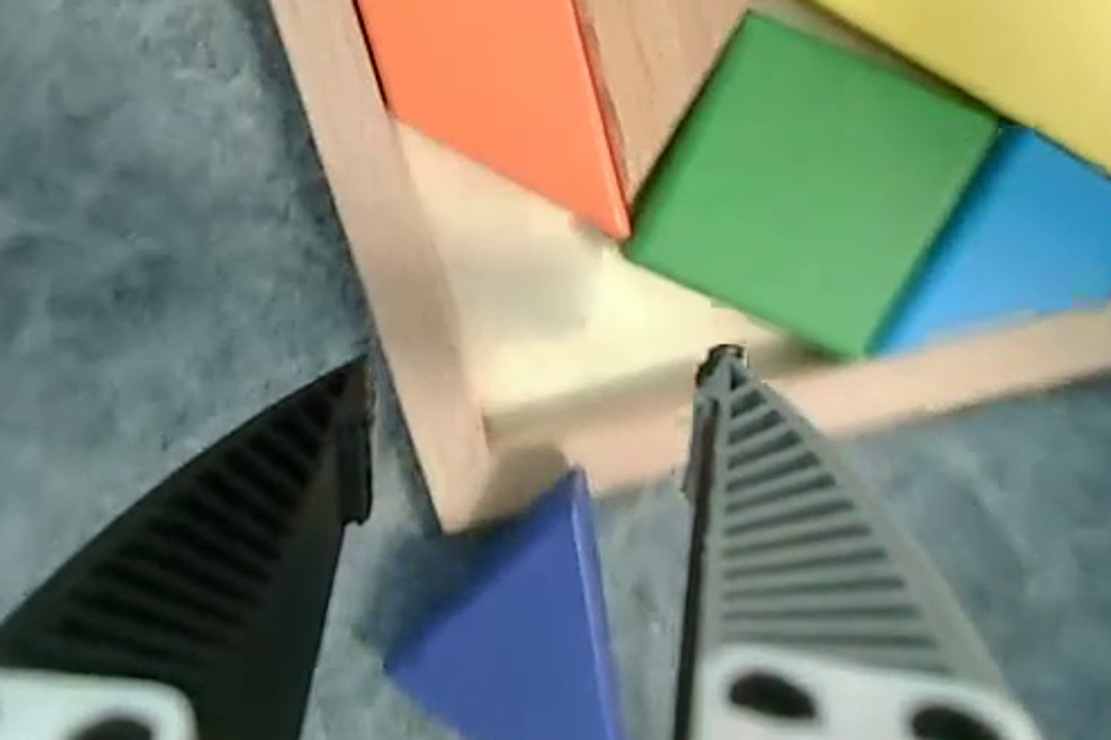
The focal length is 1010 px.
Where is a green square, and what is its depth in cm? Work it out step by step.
Location: (815, 169)
Opposite edges: (749, 312), (866, 59)
Span in the image = √((866 − 749)² + (312 − 59)²) = 279 px
Real span ≈ 3.5 cm
Distance = focal length × real span ÷ span in the image = 1010 × 3.5 ÷ 279 = 12.7 cm
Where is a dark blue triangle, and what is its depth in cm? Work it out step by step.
Location: (509, 664)
Opposite edges: (392, 652), (606, 621)
Span in the image = √((606 − 392)² + (652 − 621)²) = 216 px
Real span ≈ 3.3 cm
Distance = focal length × real span ÷ span in the image = 1010 × 3.3 ÷ 216 = 15.4 cm
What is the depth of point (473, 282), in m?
0.143
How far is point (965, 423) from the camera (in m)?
0.147
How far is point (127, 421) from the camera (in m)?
0.153
